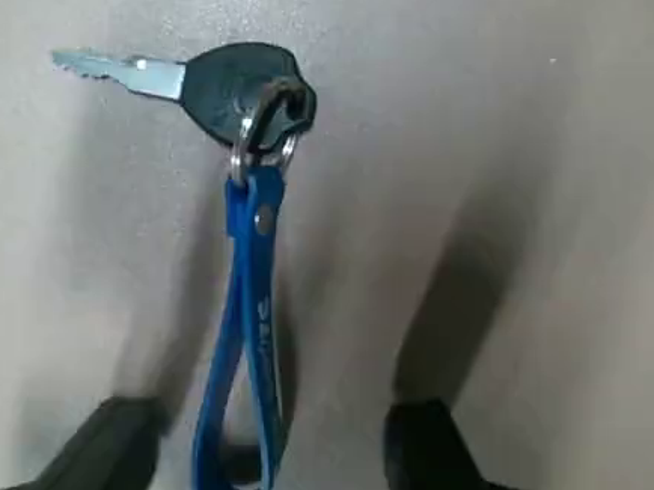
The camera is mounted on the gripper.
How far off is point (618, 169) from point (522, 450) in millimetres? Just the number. 86
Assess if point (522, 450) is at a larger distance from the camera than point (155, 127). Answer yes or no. yes
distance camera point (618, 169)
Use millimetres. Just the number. 163
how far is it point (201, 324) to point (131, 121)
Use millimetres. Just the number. 57
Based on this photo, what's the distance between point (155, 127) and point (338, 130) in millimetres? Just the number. 47
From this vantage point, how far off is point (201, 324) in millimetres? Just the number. 160
